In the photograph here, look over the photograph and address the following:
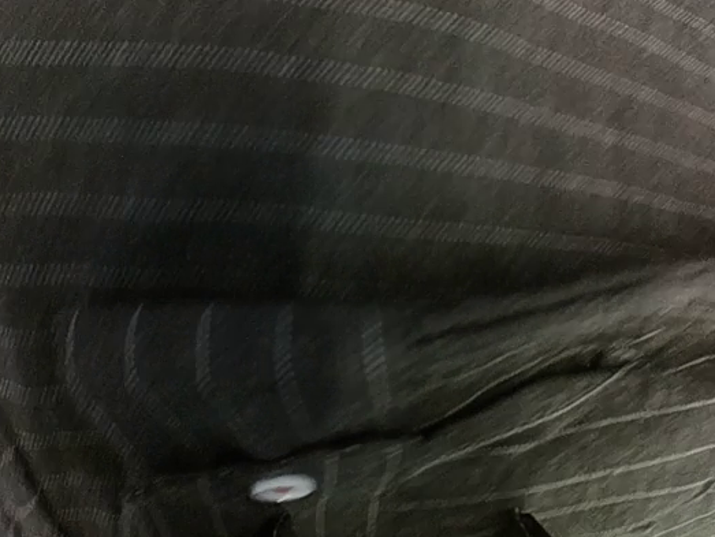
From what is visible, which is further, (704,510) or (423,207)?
(704,510)

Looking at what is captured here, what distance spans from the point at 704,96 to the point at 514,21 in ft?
0.176

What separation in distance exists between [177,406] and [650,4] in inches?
5.13

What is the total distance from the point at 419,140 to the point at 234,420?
0.061 meters

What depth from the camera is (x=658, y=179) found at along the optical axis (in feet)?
0.282

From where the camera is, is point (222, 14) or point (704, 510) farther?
point (704, 510)

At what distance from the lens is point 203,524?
0.083 meters

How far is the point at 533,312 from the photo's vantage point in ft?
0.281

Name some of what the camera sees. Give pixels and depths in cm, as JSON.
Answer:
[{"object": "white button", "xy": [283, 487], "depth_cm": 8.4}]

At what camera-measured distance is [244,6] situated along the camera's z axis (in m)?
0.070

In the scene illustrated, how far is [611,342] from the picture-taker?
91 millimetres

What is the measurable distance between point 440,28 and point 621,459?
0.108m

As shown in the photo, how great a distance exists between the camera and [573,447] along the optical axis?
0.094m

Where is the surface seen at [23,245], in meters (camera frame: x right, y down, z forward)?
(-0.062, -0.005, 0.071)

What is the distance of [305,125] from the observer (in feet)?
0.245

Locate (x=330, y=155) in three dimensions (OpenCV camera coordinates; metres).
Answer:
(-0.005, -0.019, 0.076)

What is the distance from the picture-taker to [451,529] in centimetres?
9.2
